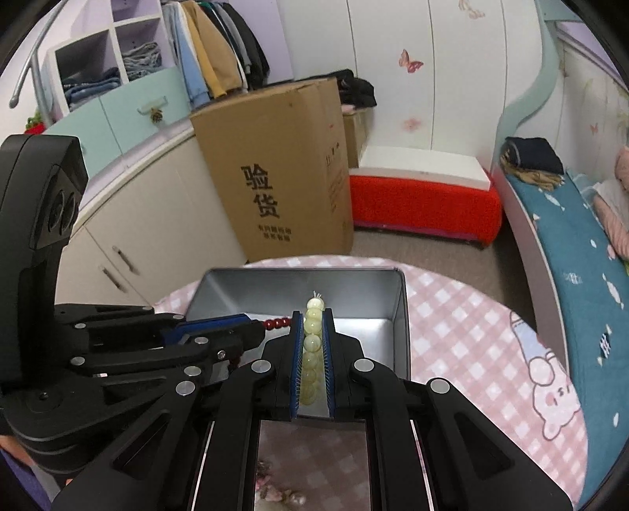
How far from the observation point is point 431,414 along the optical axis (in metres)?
0.055

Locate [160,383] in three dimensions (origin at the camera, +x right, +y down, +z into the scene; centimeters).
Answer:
(-5.7, 4.6, 7.1)

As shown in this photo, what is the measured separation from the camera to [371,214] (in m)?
1.181

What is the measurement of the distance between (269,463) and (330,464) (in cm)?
4.4

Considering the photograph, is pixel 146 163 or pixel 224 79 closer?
pixel 146 163

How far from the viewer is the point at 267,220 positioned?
92.4cm

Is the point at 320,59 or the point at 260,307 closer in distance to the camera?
the point at 260,307

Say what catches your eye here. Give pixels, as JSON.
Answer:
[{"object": "pale bracelet", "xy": [313, 338]}, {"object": "tin", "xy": [399, 315]}]

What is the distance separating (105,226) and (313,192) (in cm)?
65.6

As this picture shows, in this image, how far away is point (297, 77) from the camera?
1.053 metres

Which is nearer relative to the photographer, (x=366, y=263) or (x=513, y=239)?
(x=366, y=263)

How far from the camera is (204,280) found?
17.2 cm

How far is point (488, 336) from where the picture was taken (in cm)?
16.1

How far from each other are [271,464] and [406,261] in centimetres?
114.0

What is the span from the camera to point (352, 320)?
0.200 meters

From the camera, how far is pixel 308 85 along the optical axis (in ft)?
1.798

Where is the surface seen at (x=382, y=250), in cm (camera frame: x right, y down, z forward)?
(37.1, -5.6, 121.3)

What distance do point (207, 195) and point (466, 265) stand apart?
123.1cm
